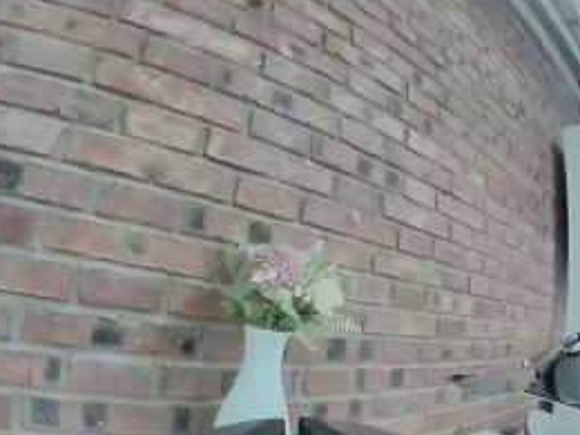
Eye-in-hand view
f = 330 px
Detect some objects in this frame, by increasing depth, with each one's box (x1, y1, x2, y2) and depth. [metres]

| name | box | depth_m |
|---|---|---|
| flower bouquet | [223, 243, 359, 344] | 0.377 |
| white vase | [214, 326, 290, 431] | 0.413 |

